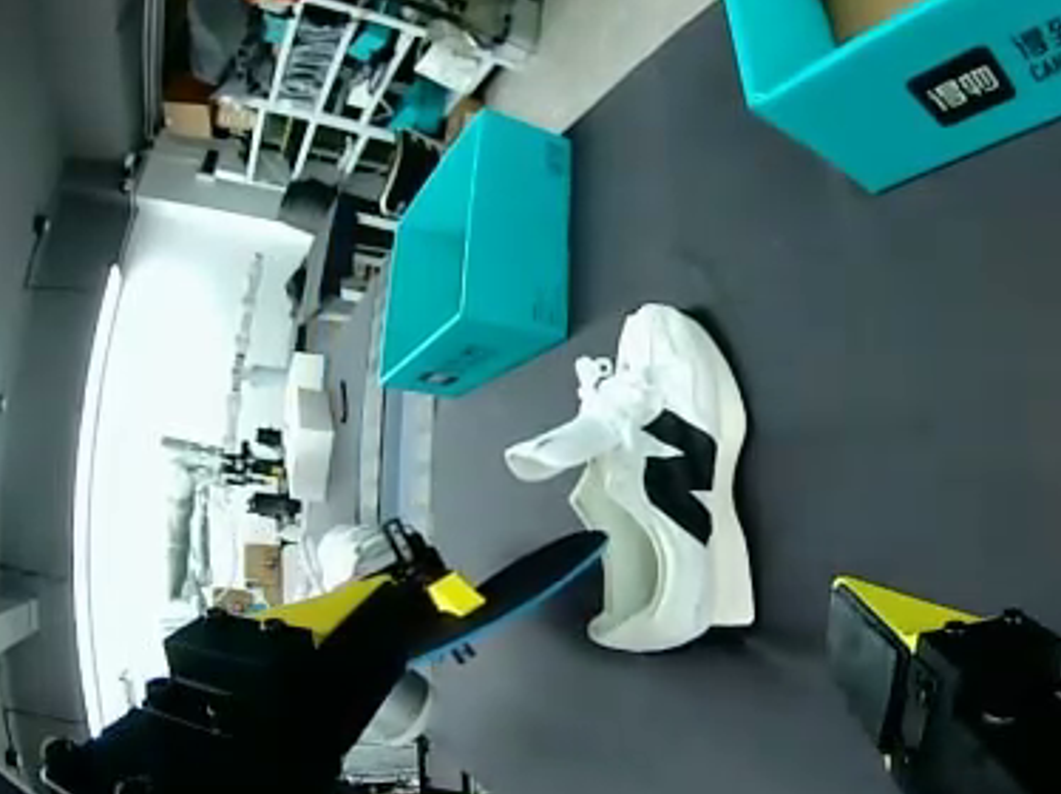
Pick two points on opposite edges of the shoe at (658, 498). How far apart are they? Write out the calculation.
True span: about 23.9 cm
Edge pixels: (592, 361), (719, 624)
Span in pixels = sqrt((719 - 592)^2 + (624 - 361)^2) = 292 px
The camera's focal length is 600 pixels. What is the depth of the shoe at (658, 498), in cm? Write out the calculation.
Distance = focal length * true span / span in pixels = 600 * 23.9 / 292 = 49.1 cm
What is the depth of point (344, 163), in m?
4.061
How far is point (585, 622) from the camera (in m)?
0.603
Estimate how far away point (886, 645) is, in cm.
8.3
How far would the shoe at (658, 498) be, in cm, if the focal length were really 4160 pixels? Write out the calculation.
Distance = focal length * true span / span in pixels = 4160 * 23.9 / 292 = 340.5 cm
